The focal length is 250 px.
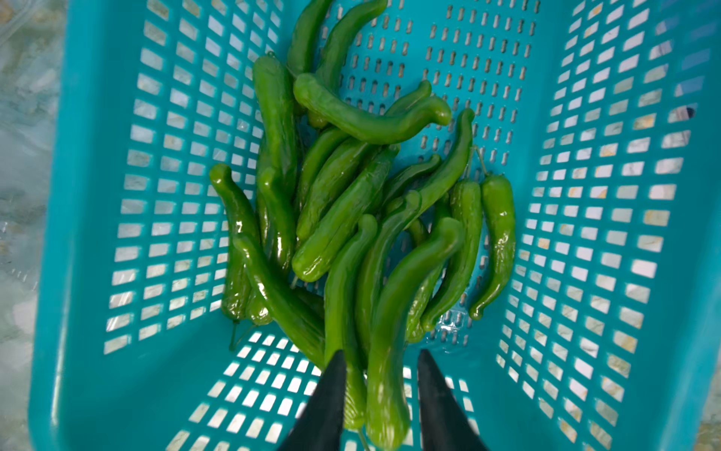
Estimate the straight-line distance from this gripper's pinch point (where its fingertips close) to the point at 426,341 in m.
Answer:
0.115

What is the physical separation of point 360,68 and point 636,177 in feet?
0.582

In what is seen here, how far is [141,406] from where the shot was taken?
0.420 ft

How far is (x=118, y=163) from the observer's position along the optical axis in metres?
0.107

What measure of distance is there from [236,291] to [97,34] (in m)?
0.136

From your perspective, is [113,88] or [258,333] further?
[258,333]

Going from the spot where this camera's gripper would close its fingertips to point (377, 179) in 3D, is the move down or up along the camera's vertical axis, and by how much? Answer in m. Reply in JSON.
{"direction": "up", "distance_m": 0.075}

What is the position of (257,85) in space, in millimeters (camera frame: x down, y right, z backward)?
(-77, -71, -154)

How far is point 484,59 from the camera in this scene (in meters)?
0.191

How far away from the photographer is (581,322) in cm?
13.3

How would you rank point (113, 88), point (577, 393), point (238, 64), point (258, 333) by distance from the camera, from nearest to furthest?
point (113, 88)
point (577, 393)
point (238, 64)
point (258, 333)

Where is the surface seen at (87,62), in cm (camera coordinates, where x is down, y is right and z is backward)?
(-5.6, -10.8, -9.6)

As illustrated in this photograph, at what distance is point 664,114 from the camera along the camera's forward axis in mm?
114

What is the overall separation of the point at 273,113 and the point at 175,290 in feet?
0.367

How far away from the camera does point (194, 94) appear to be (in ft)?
0.434

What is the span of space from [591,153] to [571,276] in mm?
67

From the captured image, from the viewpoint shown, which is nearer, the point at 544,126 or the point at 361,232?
the point at 361,232

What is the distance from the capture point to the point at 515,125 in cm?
19.3

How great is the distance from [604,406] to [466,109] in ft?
0.580

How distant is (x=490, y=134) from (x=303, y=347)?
0.626 ft

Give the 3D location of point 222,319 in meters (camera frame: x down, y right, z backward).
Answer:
(0.064, -0.104, -0.175)

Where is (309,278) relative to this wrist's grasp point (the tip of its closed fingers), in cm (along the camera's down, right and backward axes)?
(-1.9, -3.8, -5.5)

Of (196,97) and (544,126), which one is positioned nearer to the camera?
(196,97)

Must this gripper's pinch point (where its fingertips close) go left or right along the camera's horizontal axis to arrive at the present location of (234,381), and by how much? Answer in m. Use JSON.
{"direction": "left", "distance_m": 0.084}

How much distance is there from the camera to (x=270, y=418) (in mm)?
139

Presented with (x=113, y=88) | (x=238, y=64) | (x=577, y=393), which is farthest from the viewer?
(x=238, y=64)

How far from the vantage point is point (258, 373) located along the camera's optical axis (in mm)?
159
